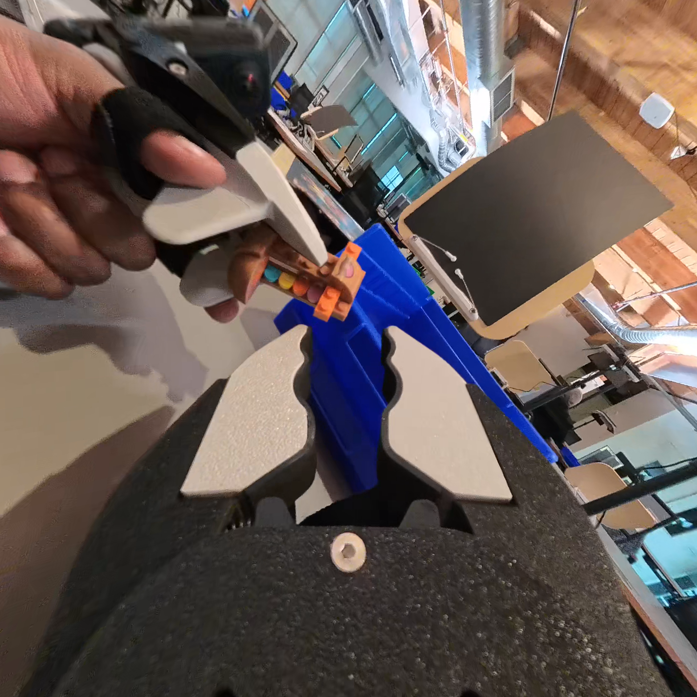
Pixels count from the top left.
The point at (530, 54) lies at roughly 12.6 ft from the camera.
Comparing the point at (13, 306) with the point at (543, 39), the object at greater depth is the point at (543, 39).
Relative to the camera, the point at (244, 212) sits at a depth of 0.4 ft.
